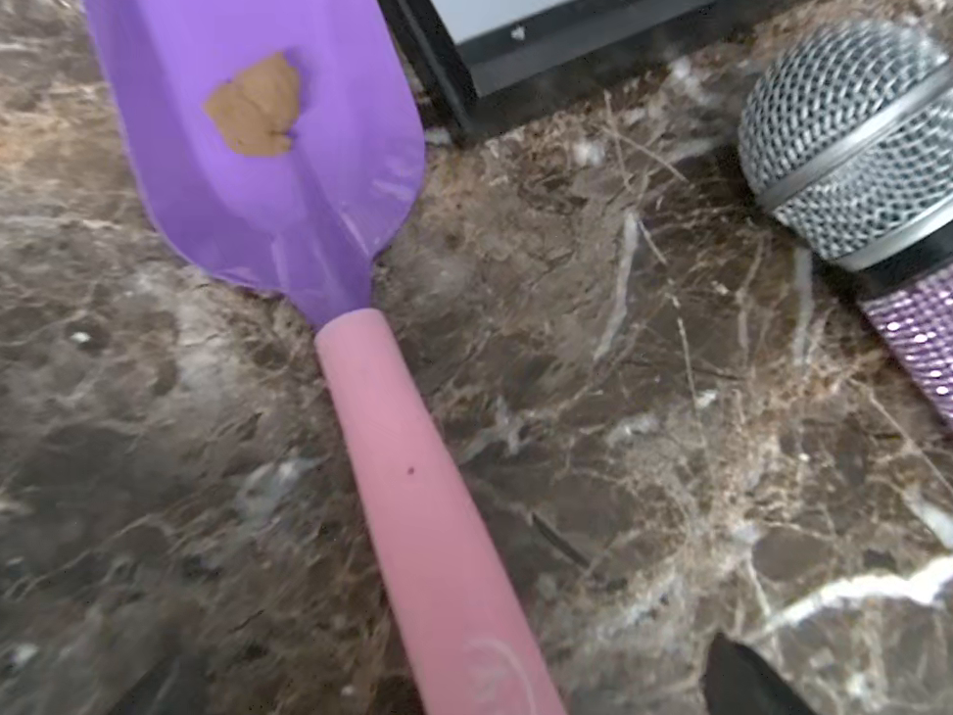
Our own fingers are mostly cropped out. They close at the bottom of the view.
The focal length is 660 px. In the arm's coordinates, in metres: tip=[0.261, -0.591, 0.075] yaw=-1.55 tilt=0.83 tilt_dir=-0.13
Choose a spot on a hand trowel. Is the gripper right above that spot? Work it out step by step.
Hand trowel: pixel (438, 545)
Where the gripper would land: (419, 647)
Gap right in the image ≈ 0.003 m
Gap up in the image ≈ 0.017 m
Image right, in the arm's axes = (cos(yaw), sin(yaw)) = (cos(-1.55), sin(-1.55)) = (0.021, -1.000)
Image up, in the arm's axes = (-sin(yaw), cos(yaw)) = (1.000, 0.021)
Move = gap right · image right + gap up · image up = 0.003 · (0.021, -1.000) + 0.017 · (1.000, 0.021) = (0.017, -0.003) m
New position = tip + move = (0.261, -0.591) + (0.017, -0.003) = (0.278, -0.594) m
Length of the move = √(0.017² + (-0.003)²) = 0.017 m
Lined up (within 0.02 m)? 0.017 < 0.02, so yes
